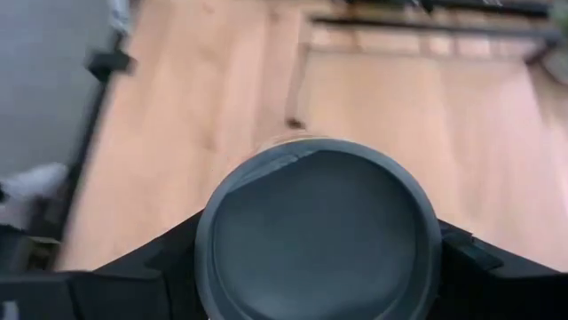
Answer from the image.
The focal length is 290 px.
3D distance between the surface at (x=226, y=283) and the surface at (x=47, y=181) (millimetres) = 354
the surface at (x=375, y=227) z distance from camera (millimetres) = 76
camera-to-surface at (x=489, y=60) distance (millimetres) = 250
distance from the surface at (x=375, y=227) to the surface at (x=331, y=84) (millimetres) = 177
depth of the surface at (x=461, y=180) (millimetres) = 214
distance from camera to the surface at (x=226, y=283) (millimetres) = 75
